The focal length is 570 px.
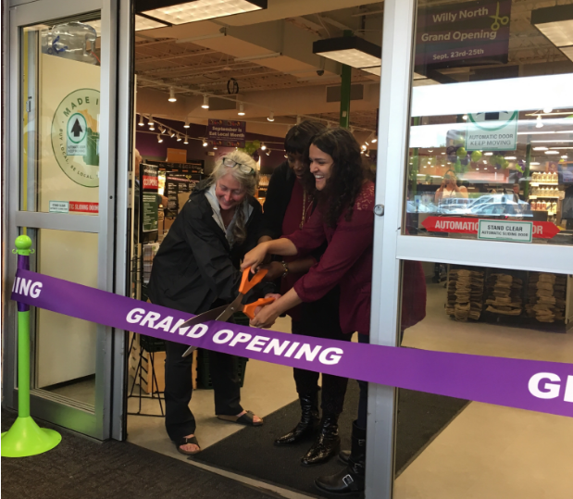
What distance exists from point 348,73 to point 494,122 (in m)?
7.26

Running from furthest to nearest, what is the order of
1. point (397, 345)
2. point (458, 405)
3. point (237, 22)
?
point (237, 22)
point (458, 405)
point (397, 345)

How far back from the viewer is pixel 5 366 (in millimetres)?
3688

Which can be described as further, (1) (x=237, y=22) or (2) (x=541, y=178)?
(1) (x=237, y=22)

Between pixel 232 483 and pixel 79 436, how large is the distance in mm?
1041

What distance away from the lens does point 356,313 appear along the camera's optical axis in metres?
2.73

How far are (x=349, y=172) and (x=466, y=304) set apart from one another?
85 cm

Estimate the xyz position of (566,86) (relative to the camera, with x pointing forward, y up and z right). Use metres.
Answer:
(1.92, 0.55, 0.95)

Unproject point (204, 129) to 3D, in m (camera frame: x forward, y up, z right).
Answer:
(17.66, 3.76, -2.57)

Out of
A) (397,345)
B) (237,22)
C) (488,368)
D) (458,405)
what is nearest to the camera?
(488,368)

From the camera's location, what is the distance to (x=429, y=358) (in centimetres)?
202

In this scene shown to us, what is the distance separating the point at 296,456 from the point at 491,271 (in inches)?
63.7

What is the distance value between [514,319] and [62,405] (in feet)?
8.37

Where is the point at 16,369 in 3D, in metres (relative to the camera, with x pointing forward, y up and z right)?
(3.65, -0.78, -1.74)

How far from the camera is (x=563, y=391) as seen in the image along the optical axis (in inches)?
70.1

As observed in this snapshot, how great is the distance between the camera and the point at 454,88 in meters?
2.13

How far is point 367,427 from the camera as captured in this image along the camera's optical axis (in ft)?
7.86

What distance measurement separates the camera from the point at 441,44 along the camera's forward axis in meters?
2.16

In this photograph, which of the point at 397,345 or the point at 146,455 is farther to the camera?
the point at 146,455

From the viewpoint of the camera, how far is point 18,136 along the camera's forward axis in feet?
11.5

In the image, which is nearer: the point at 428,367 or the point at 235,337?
the point at 428,367

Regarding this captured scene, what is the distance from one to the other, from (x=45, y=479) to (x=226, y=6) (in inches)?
132

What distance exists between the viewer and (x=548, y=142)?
76.4 inches
